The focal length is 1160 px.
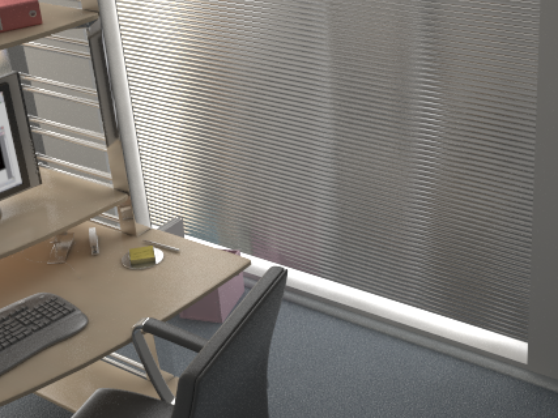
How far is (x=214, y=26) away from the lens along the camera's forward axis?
173 inches

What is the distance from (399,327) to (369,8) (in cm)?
120

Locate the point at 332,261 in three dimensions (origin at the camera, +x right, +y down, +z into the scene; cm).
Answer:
(21, 21, 454)

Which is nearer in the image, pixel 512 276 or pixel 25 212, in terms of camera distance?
pixel 25 212

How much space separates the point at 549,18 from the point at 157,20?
1680 millimetres

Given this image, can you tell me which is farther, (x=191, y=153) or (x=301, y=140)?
(x=191, y=153)

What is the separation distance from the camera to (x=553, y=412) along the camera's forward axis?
3904 mm

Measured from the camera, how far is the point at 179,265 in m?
3.51

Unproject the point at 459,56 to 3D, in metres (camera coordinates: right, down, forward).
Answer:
(0.57, -0.48, 3.80)

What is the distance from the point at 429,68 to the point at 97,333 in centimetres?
145

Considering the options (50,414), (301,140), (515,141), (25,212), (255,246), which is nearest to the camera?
(25,212)

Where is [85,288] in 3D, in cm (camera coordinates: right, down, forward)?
(-58, 24, 344)

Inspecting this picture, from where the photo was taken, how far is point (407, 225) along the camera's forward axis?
4225mm

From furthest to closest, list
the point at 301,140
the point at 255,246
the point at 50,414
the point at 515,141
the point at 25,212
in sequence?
the point at 255,246, the point at 301,140, the point at 50,414, the point at 515,141, the point at 25,212

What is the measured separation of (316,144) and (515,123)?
0.83m

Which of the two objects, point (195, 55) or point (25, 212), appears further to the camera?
point (195, 55)

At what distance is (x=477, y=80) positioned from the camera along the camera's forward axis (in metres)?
3.79

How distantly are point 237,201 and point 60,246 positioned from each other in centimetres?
120

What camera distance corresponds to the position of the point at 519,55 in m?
3.66

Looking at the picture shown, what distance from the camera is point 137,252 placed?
3561mm

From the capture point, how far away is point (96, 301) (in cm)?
337

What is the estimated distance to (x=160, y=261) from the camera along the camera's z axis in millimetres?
3533

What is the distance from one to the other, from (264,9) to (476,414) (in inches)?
63.1
